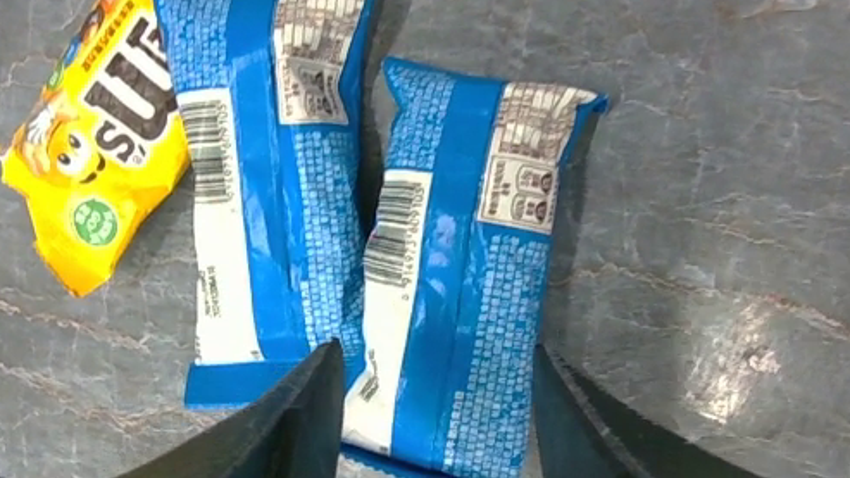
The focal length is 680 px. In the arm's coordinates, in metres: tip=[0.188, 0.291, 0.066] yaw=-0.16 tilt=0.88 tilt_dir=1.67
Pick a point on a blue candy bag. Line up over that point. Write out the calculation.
Blue candy bag: pixel (437, 415)
Where the gripper would land: (468, 344)
Gap right in the picture ≈ -0.008 m
Gap up in the picture ≈ -0.020 m
Picture right, in the arm's axes = (cos(yaw), sin(yaw)) = (cos(-0.16), sin(-0.16)) = (0.987, -0.159)
Picture up, in the arm's axes = (-sin(yaw), cos(yaw)) = (0.159, 0.987)
Move = gap right × picture right + gap up × picture up = -0.008 × (0.987, -0.159) + (-0.020) × (0.159, 0.987) = (-0.011, -0.018) m
Target = tip + move = (0.188, 0.291) + (-0.011, -0.018) = (0.177, 0.273) m
Distance to move = √((-0.011)² + (-0.018)²) = 0.021 m
Lined up before moving (within 0.02 m)? 0.021 ≥ 0.02, so no
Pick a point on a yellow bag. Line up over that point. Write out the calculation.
Yellow bag: pixel (99, 152)
Where the gripper would land: (468, 344)
Gap right in the picture ≈ -0.121 m
Gap up in the picture ≈ 0.055 m
Picture right, in the arm's axes = (cos(yaw), sin(yaw)) = (cos(-0.16), sin(-0.16)) = (0.987, -0.159)
Picture up, in the arm's axes = (-sin(yaw), cos(yaw)) = (0.159, 0.987)
Move = gap right × picture right + gap up × picture up = -0.121 × (0.987, -0.159) + 0.055 × (0.159, 0.987) = (-0.111, 0.074) m
Target = tip + move = (0.188, 0.291) + (-0.111, 0.074) = (0.077, 0.365) m
Distance to move = √((-0.111)² + 0.074²) = 0.133 m
Lined up before moving (within 0.02 m)? 0.133 ≥ 0.02, so no
